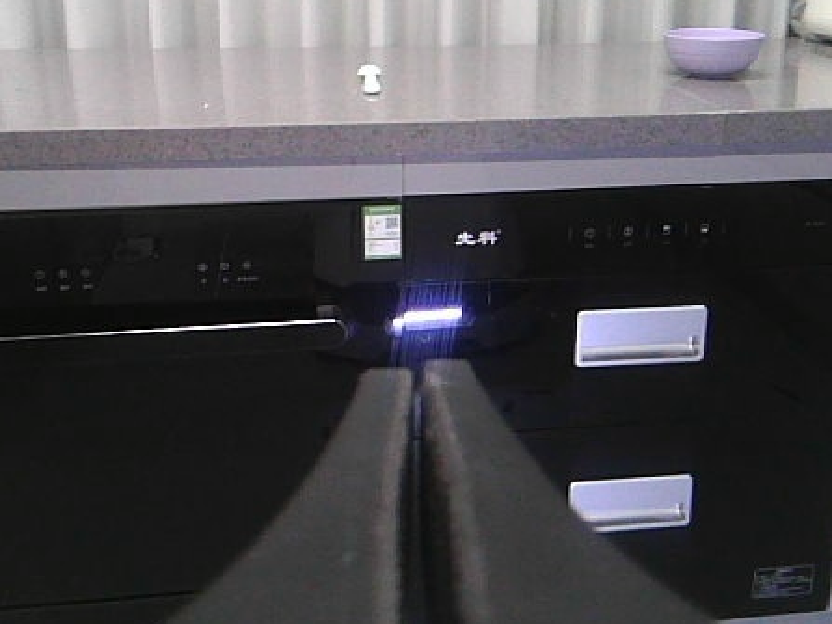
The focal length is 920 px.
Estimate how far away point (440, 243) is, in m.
1.06
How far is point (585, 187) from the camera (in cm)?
105.9
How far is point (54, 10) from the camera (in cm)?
159.0
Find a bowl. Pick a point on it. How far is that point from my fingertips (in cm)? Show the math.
Where the fingertips would meet: pixel (414, 423), depth ≈ 12.0 cm
Bowl: pixel (702, 51), depth ≈ 121.9 cm
Ahead = object depth - fingertip depth = 121.9 - 12.0 = 109.9 cm
Right of the fingertips ≈ 38.1 cm
Down from the fingertips ≈ -21.7 cm
Total distance = sqrt(ahead^2 + right^2 + down^2) = sqrt(109.9^2 + 38.1^2 + (-21.7)^2) = 118.3 cm
